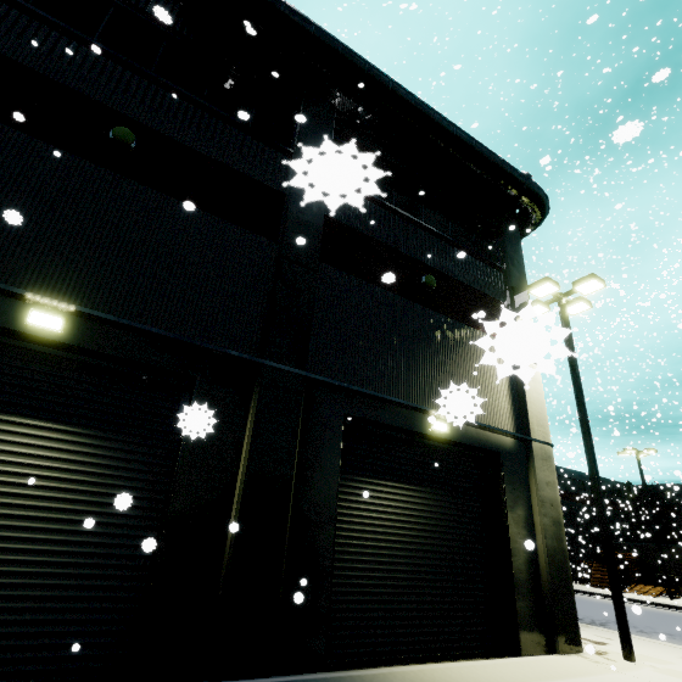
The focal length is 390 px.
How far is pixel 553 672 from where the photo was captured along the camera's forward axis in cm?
736

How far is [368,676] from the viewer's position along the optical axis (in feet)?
20.0

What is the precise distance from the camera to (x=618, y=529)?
150 feet

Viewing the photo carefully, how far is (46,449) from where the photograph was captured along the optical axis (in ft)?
18.2

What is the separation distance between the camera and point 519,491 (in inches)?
404

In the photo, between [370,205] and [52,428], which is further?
[370,205]

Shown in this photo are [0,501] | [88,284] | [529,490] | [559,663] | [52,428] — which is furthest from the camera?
[529,490]

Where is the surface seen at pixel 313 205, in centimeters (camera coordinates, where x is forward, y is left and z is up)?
(958, 66, 329)

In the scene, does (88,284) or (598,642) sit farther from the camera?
(598,642)

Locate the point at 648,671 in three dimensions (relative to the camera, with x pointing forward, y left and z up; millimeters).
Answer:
(8193, -6446, -6932)

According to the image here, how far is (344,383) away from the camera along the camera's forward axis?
8466 mm

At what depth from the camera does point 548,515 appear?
33.5 ft

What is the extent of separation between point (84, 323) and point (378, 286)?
258 inches

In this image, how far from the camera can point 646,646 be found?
10.7m

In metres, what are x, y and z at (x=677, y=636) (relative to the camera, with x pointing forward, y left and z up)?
(14.43, -12.34, -10.83)

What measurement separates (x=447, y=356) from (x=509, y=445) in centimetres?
296

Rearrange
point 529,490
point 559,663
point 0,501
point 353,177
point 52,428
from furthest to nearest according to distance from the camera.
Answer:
point 529,490
point 559,663
point 52,428
point 0,501
point 353,177

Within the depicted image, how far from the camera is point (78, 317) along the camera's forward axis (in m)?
6.11

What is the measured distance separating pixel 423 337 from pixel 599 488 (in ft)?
20.2

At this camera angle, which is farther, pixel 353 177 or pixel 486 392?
pixel 486 392

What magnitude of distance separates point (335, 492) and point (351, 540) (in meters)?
1.09

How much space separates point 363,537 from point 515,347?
7976mm

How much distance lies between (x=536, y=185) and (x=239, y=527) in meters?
14.5
